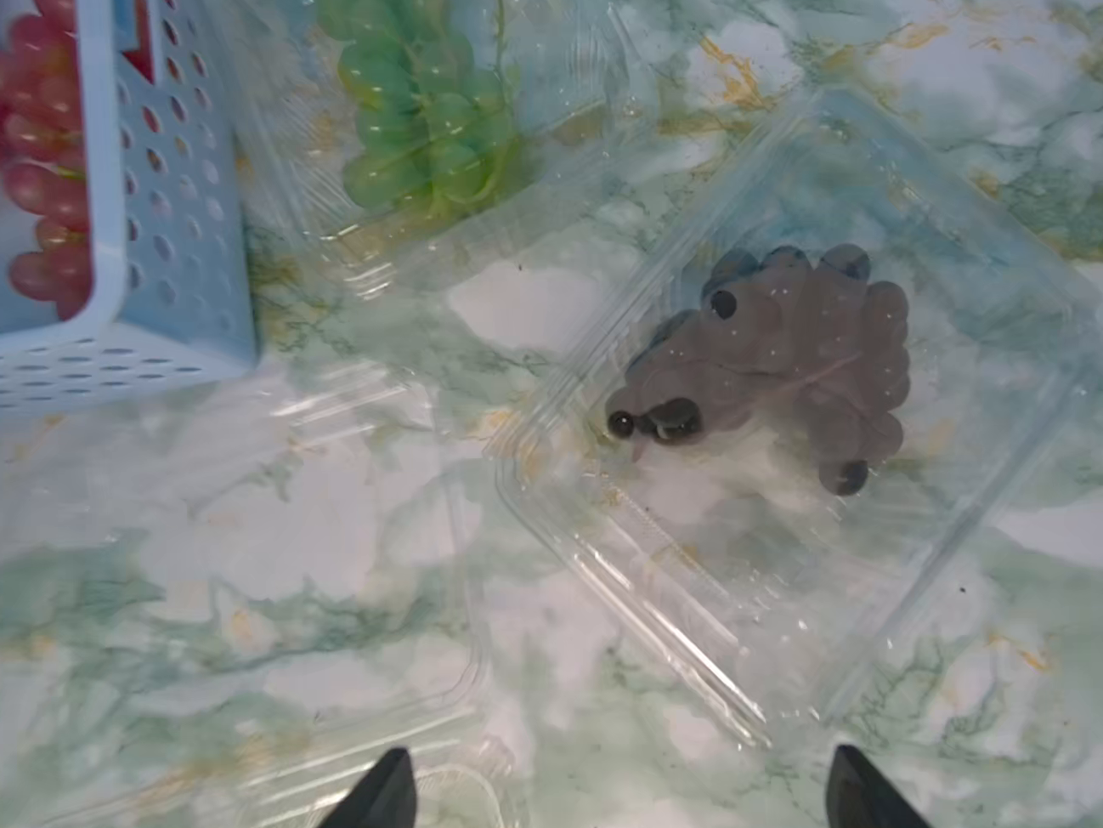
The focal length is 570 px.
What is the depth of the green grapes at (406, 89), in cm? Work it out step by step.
True span ~ 6.2 cm
Opposite edges: (351, 98), (504, 74)
Span in the image = sqrt((504 - 351)**2 + (98 - 74)**2) = 155 px
Depth = focal length * true span / span in the image = 570 * 6.2 / 155 = 22.8 cm
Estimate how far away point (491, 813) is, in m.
0.225
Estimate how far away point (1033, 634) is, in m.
0.233
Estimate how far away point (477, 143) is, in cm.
22.8
